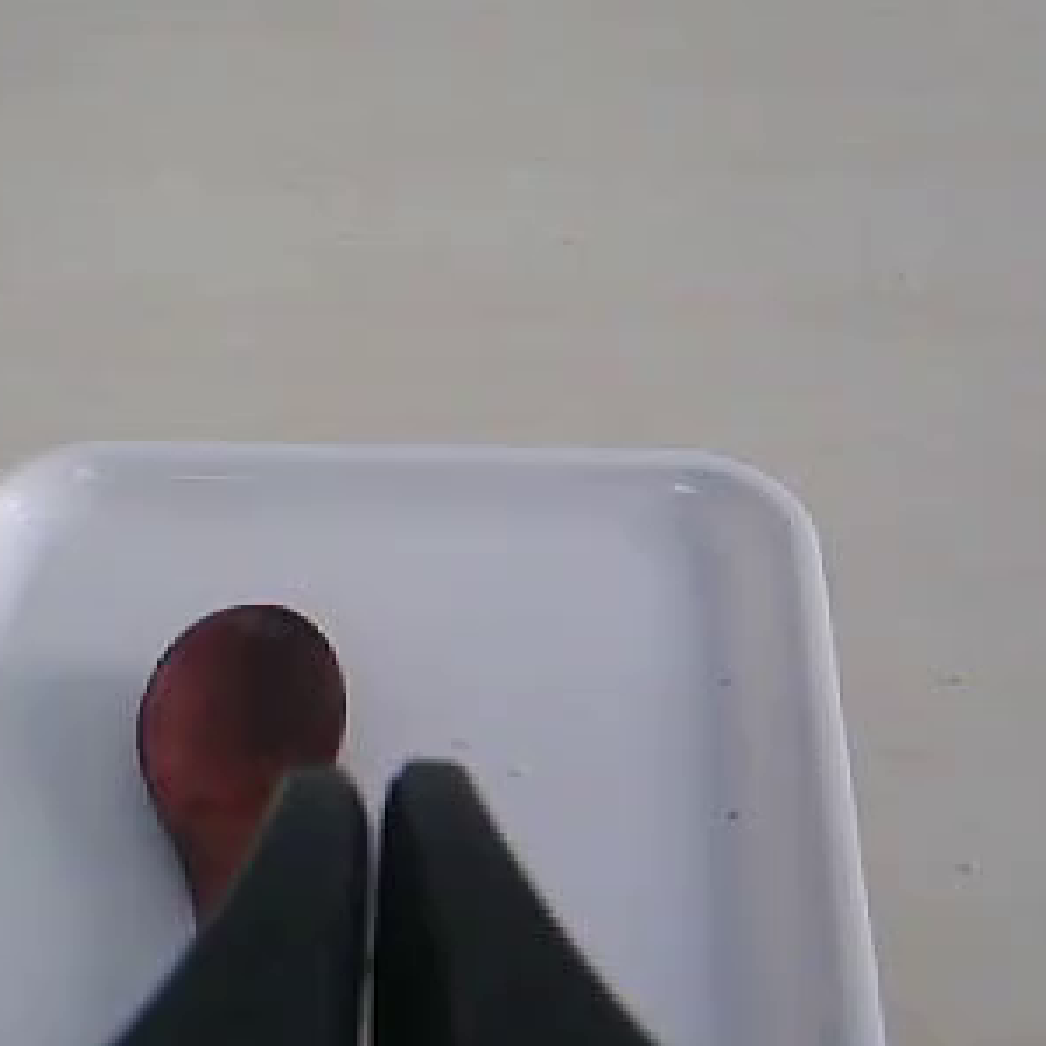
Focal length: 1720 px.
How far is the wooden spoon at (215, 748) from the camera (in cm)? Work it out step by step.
True size ≈ 5.0 cm
Edges: (158, 819), (317, 624)
Apparent size = √((317 - 158)² + (819 - 624)²) = 252 px
Distance = focal length × true size / apparent size = 1720 × 5.0 / 252 = 34.1 cm
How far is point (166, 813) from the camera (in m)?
0.328
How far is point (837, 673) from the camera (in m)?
0.362
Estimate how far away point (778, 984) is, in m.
0.301
